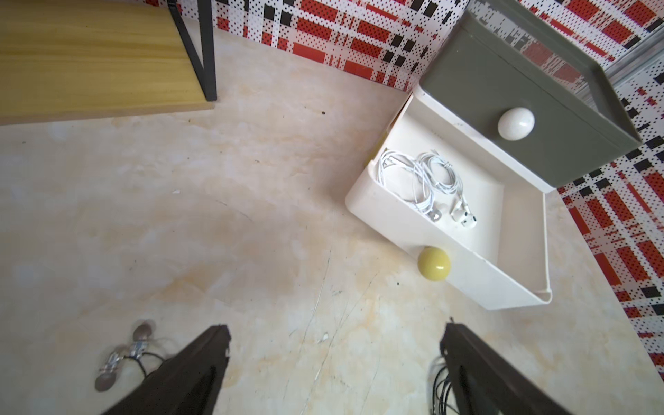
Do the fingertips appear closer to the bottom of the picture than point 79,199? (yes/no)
Yes.
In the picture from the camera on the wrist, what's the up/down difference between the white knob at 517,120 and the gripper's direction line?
In the eye-in-hand camera, the up/down gap between the gripper's aim and the white knob at 517,120 is 5.6 centimeters up.
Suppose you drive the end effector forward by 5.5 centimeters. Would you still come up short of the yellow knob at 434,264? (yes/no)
yes
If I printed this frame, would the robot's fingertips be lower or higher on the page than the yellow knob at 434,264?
In the frame, the robot's fingertips appear lower than the yellow knob at 434,264.
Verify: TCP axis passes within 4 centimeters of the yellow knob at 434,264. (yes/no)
no
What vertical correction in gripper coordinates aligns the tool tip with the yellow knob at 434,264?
The up/down move of the end effector in its own frame that lines it up with the yellow knob at 434,264 is 5.0 centimeters down.
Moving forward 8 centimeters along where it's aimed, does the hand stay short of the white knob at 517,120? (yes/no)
yes
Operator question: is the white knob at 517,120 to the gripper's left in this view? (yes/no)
no
